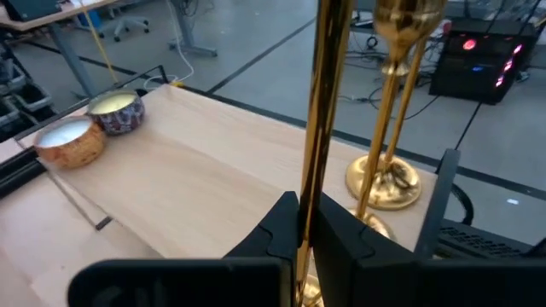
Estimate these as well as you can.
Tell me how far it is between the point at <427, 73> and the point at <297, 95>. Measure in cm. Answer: Somewhere around 106 centimeters.
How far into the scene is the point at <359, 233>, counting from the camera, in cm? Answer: Maybe 7 centimeters.
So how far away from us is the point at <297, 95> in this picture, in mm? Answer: 2234 millimeters, roughly.
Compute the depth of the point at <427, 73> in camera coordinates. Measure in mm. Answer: I'd estimate 2205 millimeters.
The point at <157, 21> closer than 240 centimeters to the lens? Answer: nope
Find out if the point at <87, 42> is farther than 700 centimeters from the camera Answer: nope
